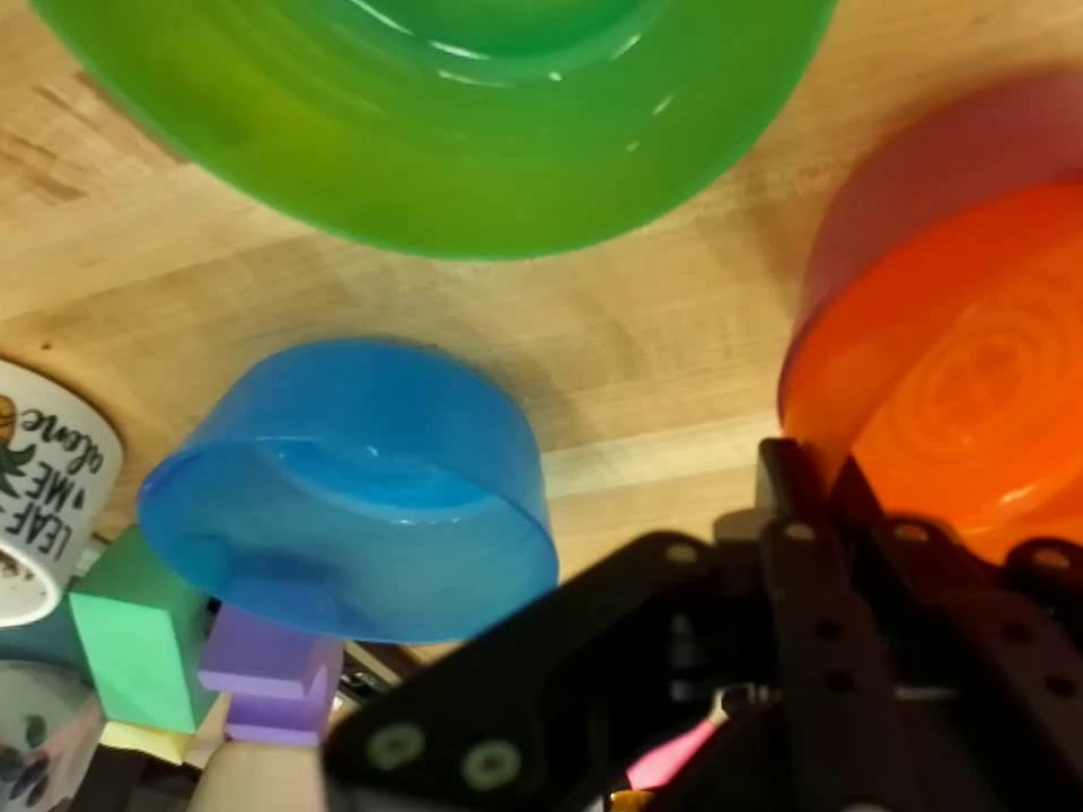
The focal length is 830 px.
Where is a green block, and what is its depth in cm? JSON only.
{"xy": [141, 612], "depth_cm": 30.0}
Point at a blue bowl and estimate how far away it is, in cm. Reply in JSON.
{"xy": [341, 505], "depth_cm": 30.4}
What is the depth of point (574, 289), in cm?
22.5
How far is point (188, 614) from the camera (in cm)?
31.1
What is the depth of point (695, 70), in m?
0.149
